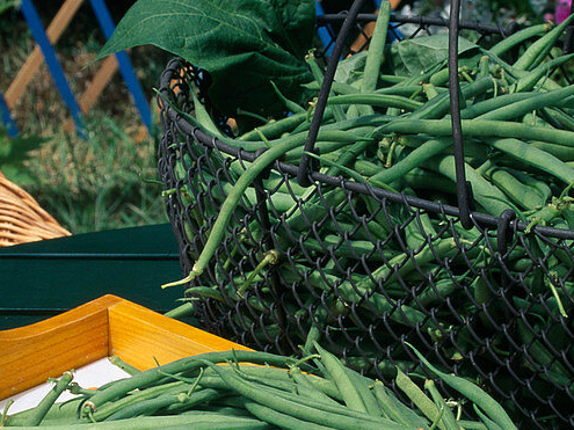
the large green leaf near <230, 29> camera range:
114.4 centimetres
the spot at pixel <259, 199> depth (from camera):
102.7 centimetres
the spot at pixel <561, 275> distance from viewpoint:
94.0 centimetres
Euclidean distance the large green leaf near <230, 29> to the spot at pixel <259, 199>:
15.4 centimetres
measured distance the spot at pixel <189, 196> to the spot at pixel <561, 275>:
23.6 centimetres
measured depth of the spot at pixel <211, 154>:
107.6 centimetres
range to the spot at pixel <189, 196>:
109.4 centimetres
